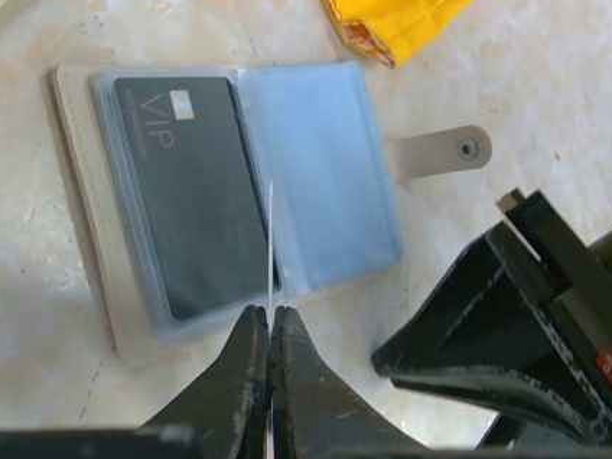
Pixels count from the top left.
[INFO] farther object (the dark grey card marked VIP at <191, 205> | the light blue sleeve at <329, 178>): The light blue sleeve
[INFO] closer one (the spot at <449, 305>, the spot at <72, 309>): The spot at <72, 309>
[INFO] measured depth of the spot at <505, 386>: 232mm
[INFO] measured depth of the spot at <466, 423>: 332mm
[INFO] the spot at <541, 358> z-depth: 216mm
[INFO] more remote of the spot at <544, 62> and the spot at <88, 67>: The spot at <544, 62>
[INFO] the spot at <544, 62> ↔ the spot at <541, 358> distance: 301mm
